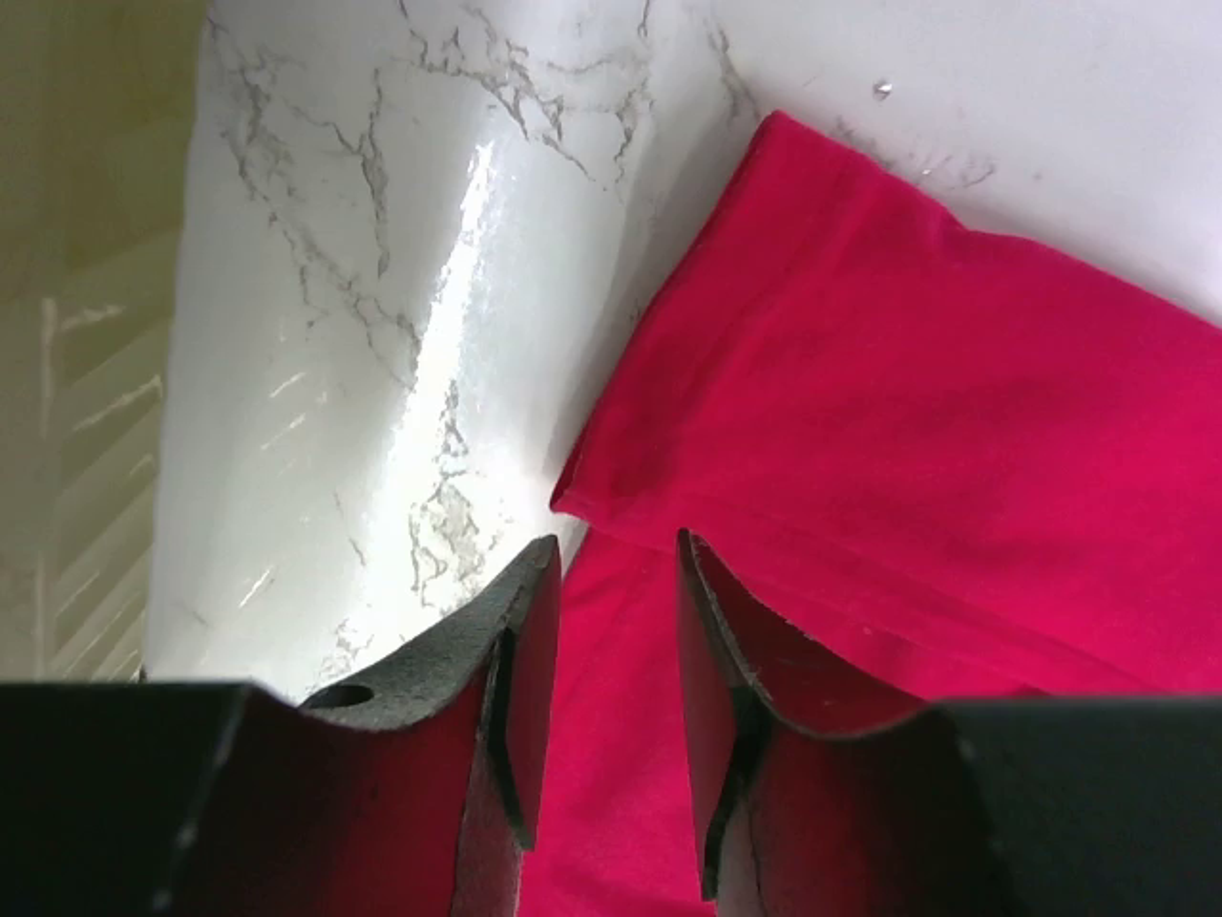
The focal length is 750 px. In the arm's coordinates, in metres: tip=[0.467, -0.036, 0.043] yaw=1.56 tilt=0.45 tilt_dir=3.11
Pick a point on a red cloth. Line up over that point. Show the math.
Red cloth: at (940, 434)
Going straight down, the gripper lands at: (613, 509)
Error right in the picture ≈ 0.071 m
Error up in the picture ≈ 0.017 m
Picture right, in the arm's axes = (cos(yaw), sin(yaw)) = (cos(1.56), sin(1.56)) = (0.011, 1.000)
Picture up, in the arm's axes = (-sin(yaw), cos(yaw)) = (-1.000, 0.011)
Move = error right × picture right + error up × picture up = 0.071 × (0.011, 1.000) + 0.017 × (-1.000, 0.011) = (-0.016, 0.071) m
Goal = tip + move = (0.467, -0.036) + (-0.016, 0.071) = (0.451, 0.035) m
Distance to move = √((-0.016)² + 0.071²) = 0.073 m
Lined up already (within 0.02 m)? 0.073 ≥ 0.02, so no
